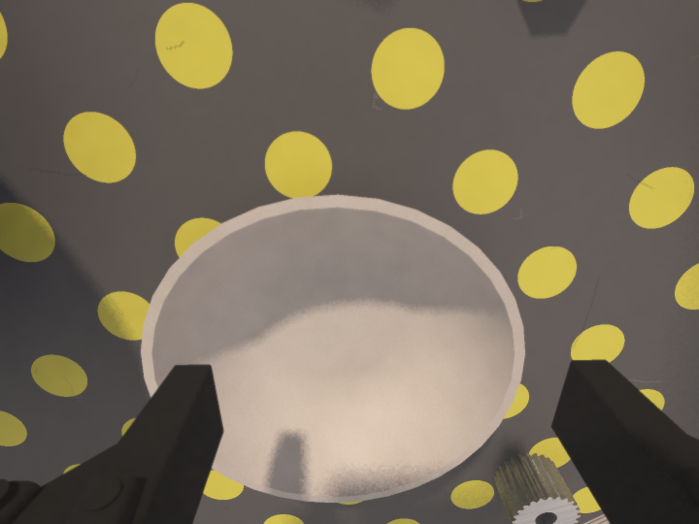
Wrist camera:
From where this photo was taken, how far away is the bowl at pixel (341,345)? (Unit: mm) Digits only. 141
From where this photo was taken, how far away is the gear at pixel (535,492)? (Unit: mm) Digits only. 157
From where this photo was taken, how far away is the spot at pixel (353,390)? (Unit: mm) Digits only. 149
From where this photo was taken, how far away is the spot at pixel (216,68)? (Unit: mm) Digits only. 107
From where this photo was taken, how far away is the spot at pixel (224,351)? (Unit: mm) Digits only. 133
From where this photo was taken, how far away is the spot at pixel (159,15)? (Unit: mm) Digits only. 101
